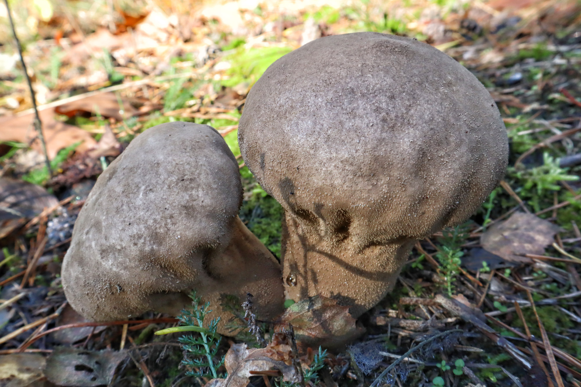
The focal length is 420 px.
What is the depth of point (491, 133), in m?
0.13
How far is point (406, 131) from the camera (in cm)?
12.0
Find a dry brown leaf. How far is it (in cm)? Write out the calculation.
Pixel: (252, 365)
Edge pixels: (206, 383), (291, 362)
Apparent size = sqrt((291 - 206)^2 + (383 - 362)^2) = 88 px
Physical size ≈ 2.9 cm
Distance from the camera = focal length * physical size / apparent size = 420 * 2.9 / 88 = 13.8 cm
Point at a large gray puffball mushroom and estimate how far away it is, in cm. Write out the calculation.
Pixel: (368, 158)
Edge pixels: (291, 297), (428, 46)
Apparent size = sqrt((428 - 291)^2 + (297 - 46)^2) = 286 px
Physical size ≈ 8.8 cm
Distance from the camera = focal length * physical size / apparent size = 420 * 8.8 / 286 = 12.9 cm
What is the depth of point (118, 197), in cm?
13.9
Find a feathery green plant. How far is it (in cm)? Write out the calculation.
Pixel: (199, 342)
Edge pixels: (190, 294), (207, 377)
Apparent size = sqrt((207 - 190)^2 + (377 - 294)^2) = 85 px
Physical size ≈ 2.9 cm
Distance from the camera = focal length * physical size / apparent size = 420 * 2.9 / 85 = 14.3 cm
